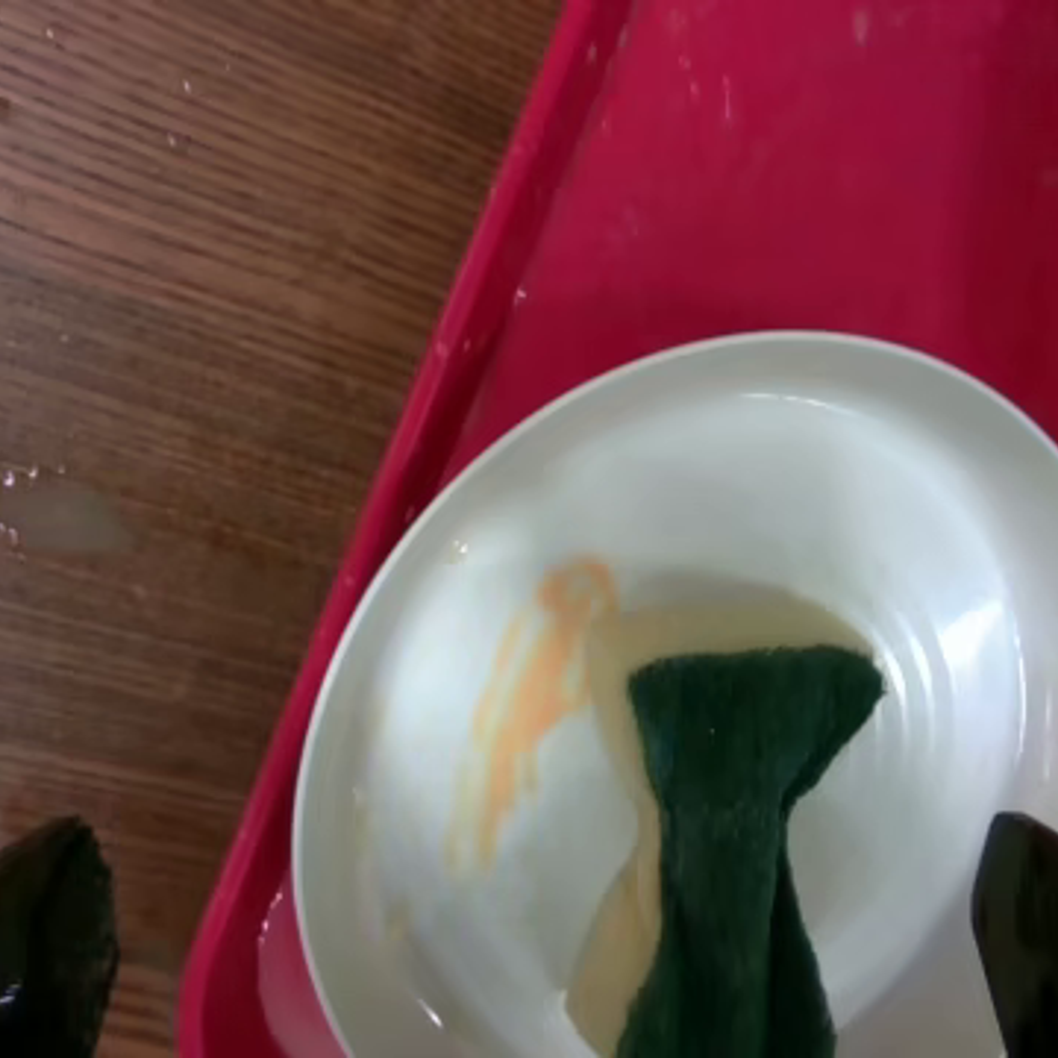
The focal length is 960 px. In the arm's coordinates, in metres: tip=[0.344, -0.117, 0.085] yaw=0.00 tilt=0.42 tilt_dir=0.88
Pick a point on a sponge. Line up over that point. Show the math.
Sponge: at (750, 718)
Going straight down, the gripper lands at: (409, 645)
Offset right in the image ≈ 0.071 m
Offset up in the image ≈ -0.019 m
Image right, in the arm's axes = (cos(yaw), sin(yaw)) = (cos(0.00), sin(0.00)) = (1.000, 0.000)
Image up, in the arm's axes = (-sin(yaw), cos(yaw)) = (0.000, 1.000)
Move = offset right × image right + offset up × image up = 0.071 × (1.000, 0.000) + (-0.019) × (0.000, 1.000) = (0.071, -0.019) m
Target = tip + move = (0.344, -0.117) + (0.071, -0.019) = (0.415, -0.136) m
Length of the move = √(0.071² + (-0.019)²) = 0.073 m
Already lined up (within 0.02 m)? 0.073 ≥ 0.02, so no
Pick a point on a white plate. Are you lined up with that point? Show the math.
White plate: at (794, 465)
Going straight down, the gripper lands at: (409, 645)
Offset right in the image ≈ 0.077 m
Offset up in the image ≈ 0.034 m
Image right, in the arm's axes = (cos(yaw), sin(yaw)) = (cos(0.00), sin(0.00)) = (1.000, 0.000)
Image up, in the arm's axes = (-sin(yaw), cos(yaw)) = (0.000, 1.000)
Move = offset right × image right + offset up × image up = 0.077 × (1.000, 0.000) + 0.034 × (0.000, 1.000) = (0.077, 0.034) m
Target = tip + move = (0.344, -0.117) + (0.077, 0.034) = (0.421, -0.083) m
Length of the move = √(0.077² + 0.034²) = 0.084 m
Lined up (within 0.02 m)? 0.084 ≥ 0.02, so no
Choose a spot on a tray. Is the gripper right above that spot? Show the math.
Tray: at (800, 163)
Going straight down, the gripper lands at: (409, 645)
Offset right in the image ≈ 0.079 m
Offset up in the image ≈ 0.095 m
Image right, in the arm's axes = (cos(yaw), sin(yaw)) = (cos(0.00), sin(0.00)) = (1.000, 0.000)
Image up, in the arm's axes = (-sin(yaw), cos(yaw)) = (0.000, 1.000)
Move = offset right × image right + offset up × image up = 0.079 × (1.000, 0.000) + 0.095 × (0.000, 1.000) = (0.079, 0.095) m
Target = tip + move = (0.344, -0.117) + (0.079, 0.095) = (0.423, -0.022) m
Length of the move = √(0.079² + 0.095²) = 0.124 m
Lined up (within 0.02 m)? 0.124 ≥ 0.02, so no
